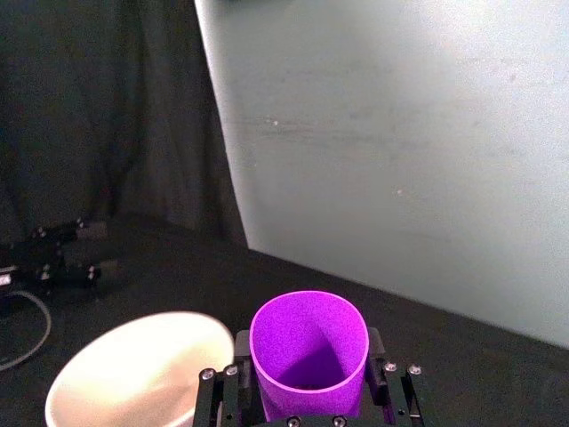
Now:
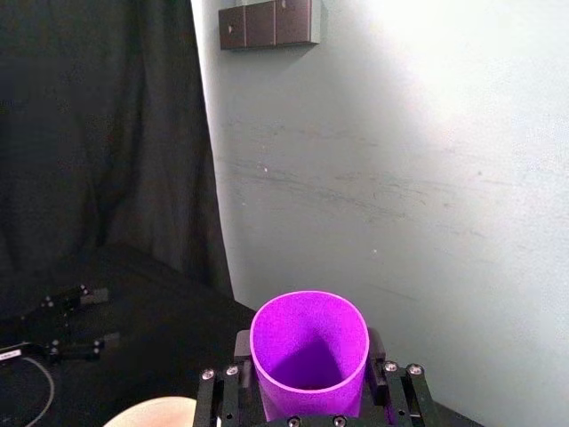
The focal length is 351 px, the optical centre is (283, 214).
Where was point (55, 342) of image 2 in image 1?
[46, 267]
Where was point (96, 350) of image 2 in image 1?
[91, 275]
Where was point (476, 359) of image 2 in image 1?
[523, 299]
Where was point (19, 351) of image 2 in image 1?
[8, 278]
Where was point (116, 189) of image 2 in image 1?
[123, 156]
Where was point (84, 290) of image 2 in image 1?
[79, 223]
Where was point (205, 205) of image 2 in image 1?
[216, 167]
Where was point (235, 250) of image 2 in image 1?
[251, 217]
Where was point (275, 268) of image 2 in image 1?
[294, 229]
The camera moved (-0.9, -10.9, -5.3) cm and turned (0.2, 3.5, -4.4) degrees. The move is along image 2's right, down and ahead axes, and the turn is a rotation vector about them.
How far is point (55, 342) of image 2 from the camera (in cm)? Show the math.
In image 1: (46, 267)
Lens distortion: small
Corrected for the turn = (46, 267) rotated by (-0.2, -3.5, 4.4) degrees = (10, 251)
Parallax in y = 251 - 342 = -91 px
Pixels from centre = 251 - 214 = 37 px
Depth = (focal length × move down - pixels from centre × move ahead) / parallax = (351 × (-10.9) - 37 × (-5.3)) / (-91) = (-3825.9 - (-196.1)) / (-91) = -3629.8 / (-91) = 39.9 cm
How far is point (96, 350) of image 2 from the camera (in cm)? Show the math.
In image 1: (91, 275)
Lens distortion: small
Corrected for the turn = (91, 275) rotated by (-0.2, -3.5, 4.4) degrees = (58, 262)
Parallax in y = 262 - 350 = -88 px
Pixels from centre = 262 - 214 = 48 px
Depth = (focal length × move down - pixels from centre × move ahead) / parallax = (351 × (-10.9) - 48 × (-5.3)) / (-88) = (-3825.9 - (-254.4)) / (-88) = -3571.5 / (-88) = 40.6 cm
